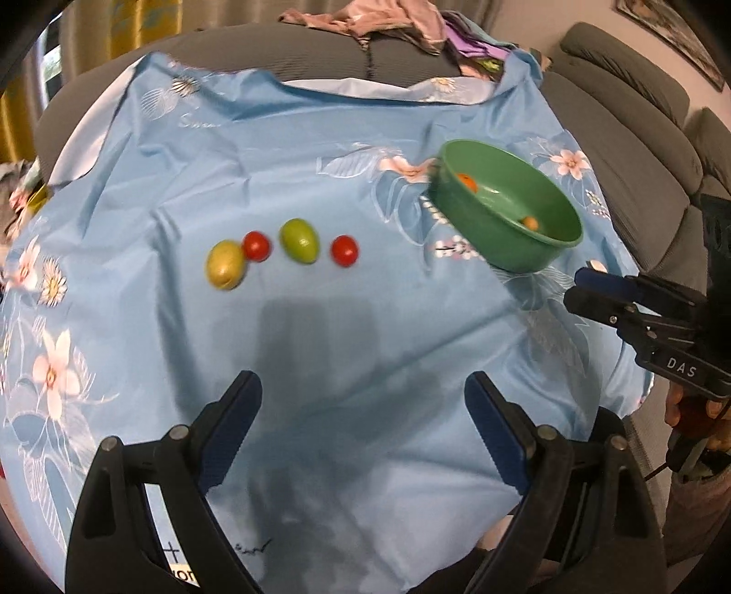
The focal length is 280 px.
[INFO] nearer item, the surface at column 521, row 378 vs the surface at column 346, row 502: surface at column 346, row 502
[INFO] the surface at column 527, row 223 depth estimate (cm): 34.4
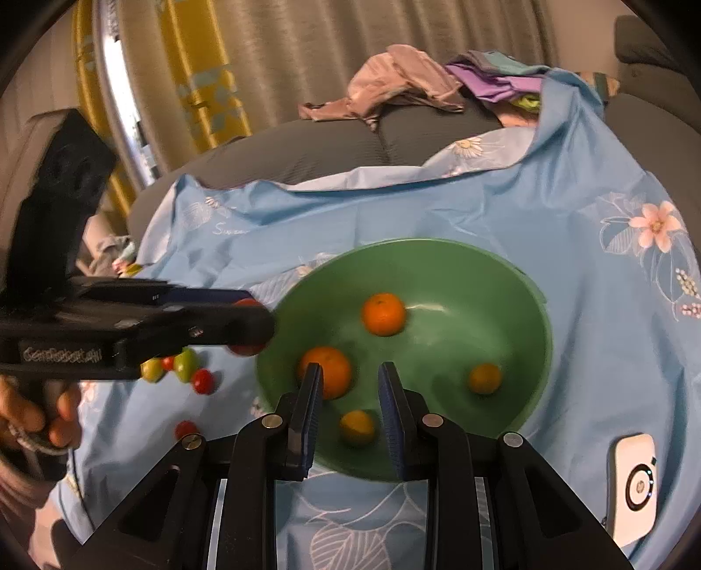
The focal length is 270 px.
[INFO] nearer item, the surface at column 537, row 254 vs the surface at column 329, row 443: surface at column 329, row 443
[INFO] the surface at column 157, row 194 depth estimate (cm): 57.5
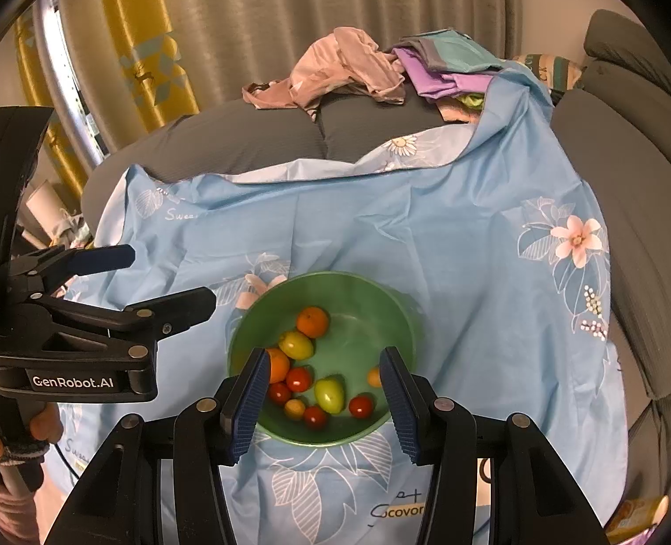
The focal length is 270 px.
[INFO] nearer item, the surface at column 142, row 95 vs the surface at column 492, row 144: surface at column 492, row 144
[INFO] the surface at column 397, row 322 depth estimate (cm): 29.9
